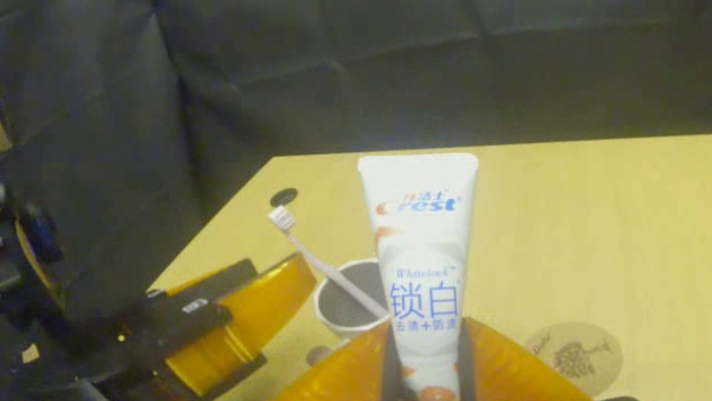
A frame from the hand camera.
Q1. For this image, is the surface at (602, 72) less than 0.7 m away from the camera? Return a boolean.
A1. True

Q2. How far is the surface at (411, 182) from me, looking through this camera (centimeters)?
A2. 10.8

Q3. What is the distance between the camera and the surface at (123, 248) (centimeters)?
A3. 83.2

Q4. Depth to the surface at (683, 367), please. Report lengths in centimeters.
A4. 16.7

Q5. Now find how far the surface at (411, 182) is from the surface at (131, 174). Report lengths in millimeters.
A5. 897

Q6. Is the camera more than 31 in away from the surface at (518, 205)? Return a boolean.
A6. False

